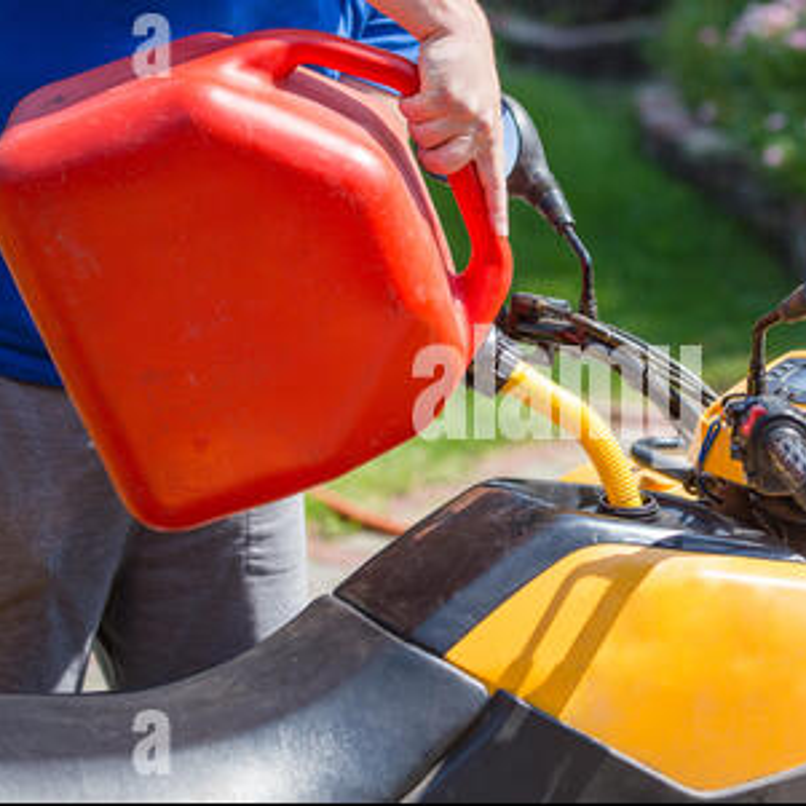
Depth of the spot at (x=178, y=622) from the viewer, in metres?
Around 1.965 metres.
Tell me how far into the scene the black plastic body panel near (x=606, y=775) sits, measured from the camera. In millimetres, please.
Around 1604 millimetres.
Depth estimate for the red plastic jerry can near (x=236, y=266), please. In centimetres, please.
Around 149.2 centimetres.
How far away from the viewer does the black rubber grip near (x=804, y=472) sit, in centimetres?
Around 163.4 centimetres.
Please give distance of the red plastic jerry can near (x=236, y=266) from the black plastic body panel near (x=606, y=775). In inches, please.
Around 18.4 inches.
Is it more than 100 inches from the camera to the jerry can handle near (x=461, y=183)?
Nope.
